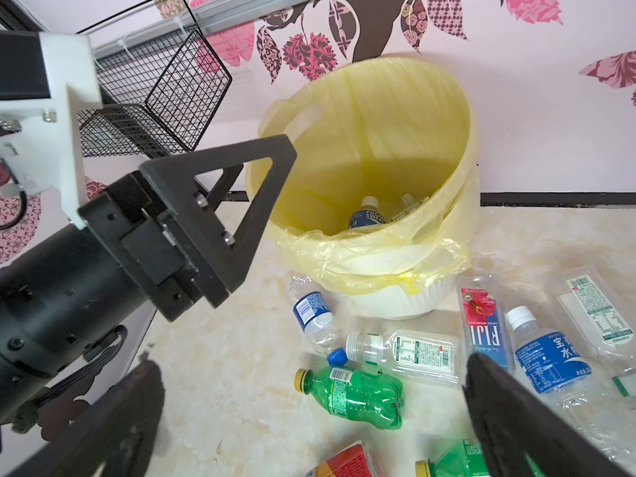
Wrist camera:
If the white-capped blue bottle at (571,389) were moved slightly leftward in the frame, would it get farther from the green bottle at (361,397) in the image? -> no
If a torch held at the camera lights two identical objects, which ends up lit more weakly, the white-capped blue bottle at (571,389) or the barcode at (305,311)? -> the barcode
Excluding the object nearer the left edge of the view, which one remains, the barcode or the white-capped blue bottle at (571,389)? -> the white-capped blue bottle
